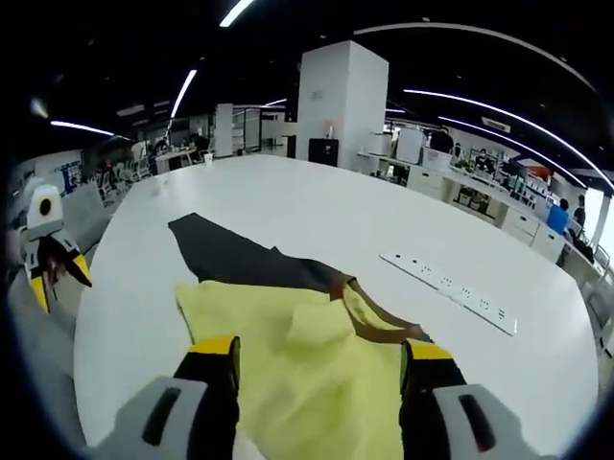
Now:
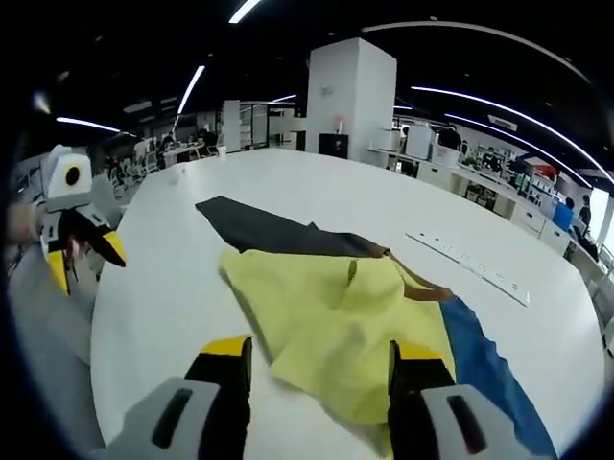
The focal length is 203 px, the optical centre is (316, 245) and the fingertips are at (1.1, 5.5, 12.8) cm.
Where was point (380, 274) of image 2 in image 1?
[325, 323]
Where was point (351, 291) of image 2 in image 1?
[291, 339]
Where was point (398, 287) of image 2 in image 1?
[348, 333]
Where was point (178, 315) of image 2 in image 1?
[139, 345]
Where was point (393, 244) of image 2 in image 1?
[363, 270]
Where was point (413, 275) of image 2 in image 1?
[377, 310]
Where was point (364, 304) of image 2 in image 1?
[305, 353]
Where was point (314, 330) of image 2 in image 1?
[254, 374]
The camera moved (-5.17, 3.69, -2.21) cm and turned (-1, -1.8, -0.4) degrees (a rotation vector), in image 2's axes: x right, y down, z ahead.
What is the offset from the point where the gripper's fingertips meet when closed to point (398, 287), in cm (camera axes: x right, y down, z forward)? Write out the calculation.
Same point in image 1: (348, 333)
Lens distortion: too large to triangulate
Depth ≈ 19.6 cm
Right of the camera ≈ 8.5 cm
Down from the camera ≈ 4.4 cm
From the fingertips = (right, down, depth) - fingertips = (8.5, 4.4, 19.6) - (1.1, 5.5, 12.8) = (7.4, -1.1, 6.8) cm
Between the fingers? no
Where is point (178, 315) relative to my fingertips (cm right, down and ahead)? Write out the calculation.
Same point in image 1: (139, 345)
Lens distortion: too large to triangulate
Depth ≈ 18.6 cm
Right of the camera ≈ -16.0 cm
Down from the camera ≈ 8.1 cm
From the fingertips = (right, down, depth) - fingertips = (-16.0, 8.1, 18.6) - (1.1, 5.5, 12.8) = (-17.1, 2.6, 5.8) cm
Between the fingers? no
